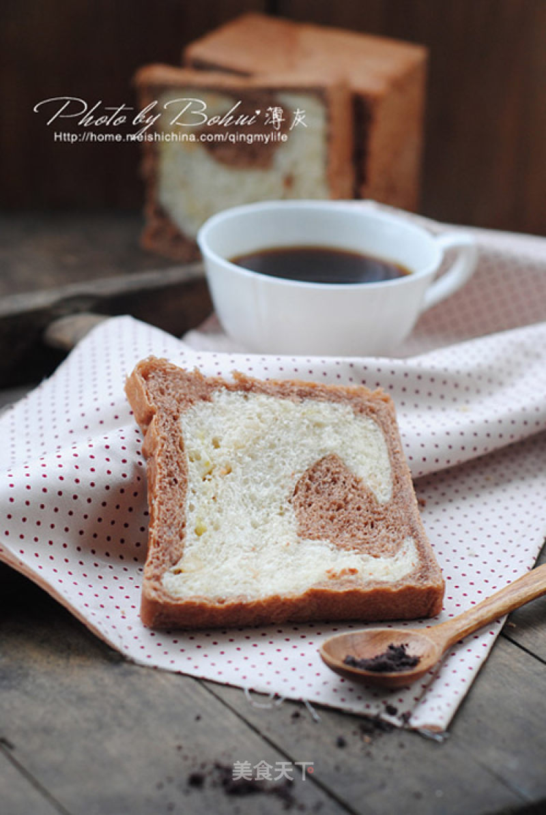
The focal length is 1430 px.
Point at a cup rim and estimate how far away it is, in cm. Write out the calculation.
Pixel: (316, 206)
Opposite edges: (198, 233), (441, 253)
Apparent span = √((441 − 198)² + (253 − 233)²) = 244 px
Real span ≈ 11.0 cm
Distance from the camera = focal length × real span / apparent span = 1430 × 11.0 / 244 = 64.5 cm
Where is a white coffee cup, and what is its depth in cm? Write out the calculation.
Pixel: (327, 303)
Opposite edges: (207, 276), (469, 276)
Apparent span = 469 − 207 = 262 px
Real span ≈ 11.5 cm
Distance from the camera = focal length × real span / apparent span = 1430 × 11.5 / 262 = 62.8 cm
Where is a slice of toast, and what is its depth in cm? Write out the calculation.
Pixel: (275, 504)
Opposite edges: (128, 398), (441, 586)
Apparent span = √((441 − 128)² + (586 − 398)²) = 365 px
Real span ≈ 13.1 cm
Distance from the camera = focal length × real span / apparent span = 1430 × 13.1 / 365 = 51.3 cm
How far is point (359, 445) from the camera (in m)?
0.54
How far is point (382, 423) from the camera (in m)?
0.55
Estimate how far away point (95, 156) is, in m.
0.90
